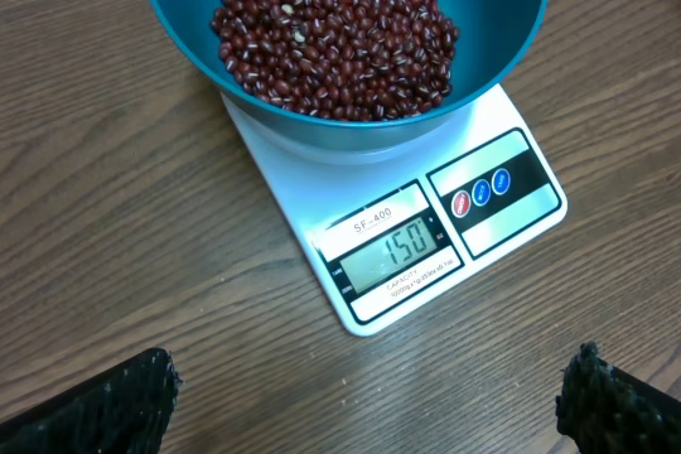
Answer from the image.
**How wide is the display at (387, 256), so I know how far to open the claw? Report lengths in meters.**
0.021 m

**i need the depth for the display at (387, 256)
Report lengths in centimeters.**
22.3 cm

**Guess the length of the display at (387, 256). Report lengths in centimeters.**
5.1 cm

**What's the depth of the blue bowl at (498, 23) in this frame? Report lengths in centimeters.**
20.3 cm

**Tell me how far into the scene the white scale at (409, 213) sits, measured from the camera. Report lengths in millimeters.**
227 mm

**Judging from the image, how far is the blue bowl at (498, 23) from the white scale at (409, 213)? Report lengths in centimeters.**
10.6 cm

